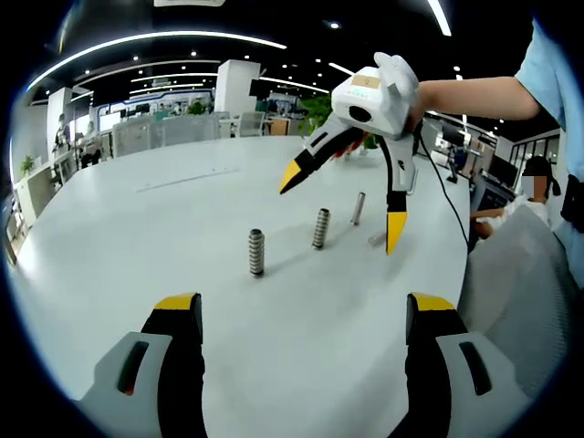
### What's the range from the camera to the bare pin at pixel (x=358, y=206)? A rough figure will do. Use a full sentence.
Seen from the camera, the bare pin at pixel (x=358, y=206) lies at a depth of 12 in.

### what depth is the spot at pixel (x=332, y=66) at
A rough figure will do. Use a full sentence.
The distance from the camera to the spot at pixel (x=332, y=66) is 176 in.

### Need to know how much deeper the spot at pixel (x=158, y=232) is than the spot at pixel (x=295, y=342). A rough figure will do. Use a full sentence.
With the spot at pixel (x=295, y=342) set to zero depth, the spot at pixel (x=158, y=232) sits at 4 in.

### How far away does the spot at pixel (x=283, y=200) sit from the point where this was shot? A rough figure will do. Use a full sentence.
Looking through the camera, the spot at pixel (x=283, y=200) is about 15 in away.

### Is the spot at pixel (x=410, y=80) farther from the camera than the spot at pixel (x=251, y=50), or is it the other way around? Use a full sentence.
In this photo, of the spot at pixel (x=410, y=80) and the spot at pixel (x=251, y=50), the more distant one is the spot at pixel (x=251, y=50).

